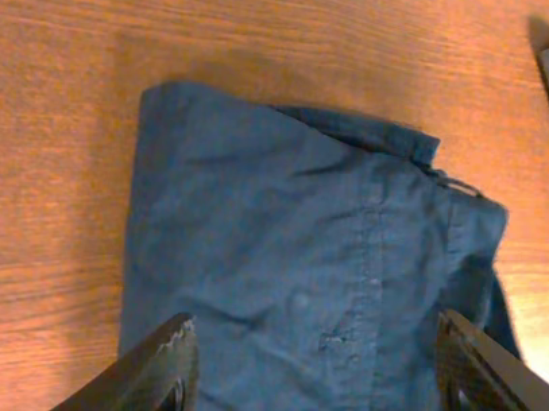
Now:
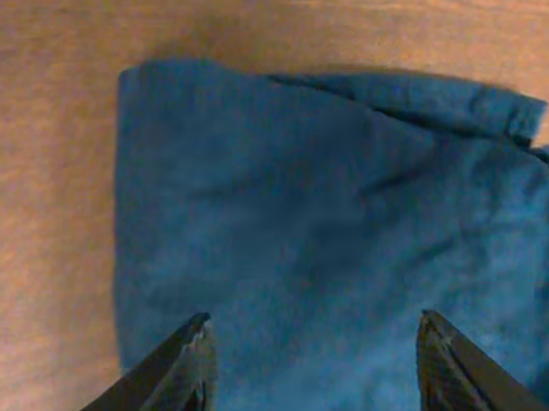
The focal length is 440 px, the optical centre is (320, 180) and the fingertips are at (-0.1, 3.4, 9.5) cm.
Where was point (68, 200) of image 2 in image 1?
[98, 171]
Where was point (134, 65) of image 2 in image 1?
[152, 86]
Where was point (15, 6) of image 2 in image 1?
[80, 43]
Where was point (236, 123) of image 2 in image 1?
[219, 125]
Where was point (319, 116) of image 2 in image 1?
[274, 126]
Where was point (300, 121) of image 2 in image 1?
[260, 128]
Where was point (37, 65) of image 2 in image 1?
[89, 81]
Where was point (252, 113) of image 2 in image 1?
[230, 121]
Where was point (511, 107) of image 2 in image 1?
[414, 140]
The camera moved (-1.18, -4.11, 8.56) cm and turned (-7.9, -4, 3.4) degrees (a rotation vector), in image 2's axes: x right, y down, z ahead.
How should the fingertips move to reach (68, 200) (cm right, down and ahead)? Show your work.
Same point in image 1: (98, 171)
Lens distortion: small
With the camera's turn undone = (98, 171) rotated by (7.9, 4, -3.4) degrees = (131, 123)
Parallax in y = 123 - 200 = -77 px
Pixels from centre = 123 - 180 = -57 px
Depth = (focal length · move down - pixels from centre · move ahead) / parallax = (440 · (-4.11) - (-57) · 8.56) / (-77) = (-1808.4 - (-487.92)) / (-77) = -1320.48 / (-77) = 17.1 cm
Right of the camera = (x - centre x) · depth / focal length = (68 - 320) · 17.1 / 440 = -9.8 cm
Down from the camera = (y - centre y) · depth / focal length = (200 - 180) · 17.1 / 440 = 0.8 cm
From the fingertips = (right, down, depth) - fingertips = (-9.8, 0.8, 17.1) - (-0.1, 3.4, 9.5) = (-9.7, -2.6, 7.6) cm
Between the fingers? no
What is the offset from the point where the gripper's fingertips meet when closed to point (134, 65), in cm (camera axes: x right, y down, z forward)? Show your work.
Same point in image 1: (152, 86)
Lens distortion: small
With the camera's turn undone = (152, 86) rotated by (7.9, 4, -3.4) degrees = (174, 33)
Parallax in x = 174 - 134 = 40 px
Pixels from centre = 174 - 320 = -146 px
Depth = (focal length · move right - pixels from centre · move ahead) / parallax = (440 · (-1.18) - (-146) · 8.56) / 40 = (-519.2 - (-1249.76)) / 40 = 730.56 / 40 = 18.3 cm
Right of the camera = (x - centre x) · depth / focal length = (134 - 320) · 18.3 / 440 = -7.7 cm
Down from the camera = (y - centre y) · depth / focal length = (65 - 180) · 18.3 / 440 = -4.8 cm
From the fingertips = (right, down, depth) - fingertips = (-7.7, -4.8, 18.3) - (-0.1, 3.4, 9.5) = (-7.6, -8.2, 8.8) cm
Between the fingers? no
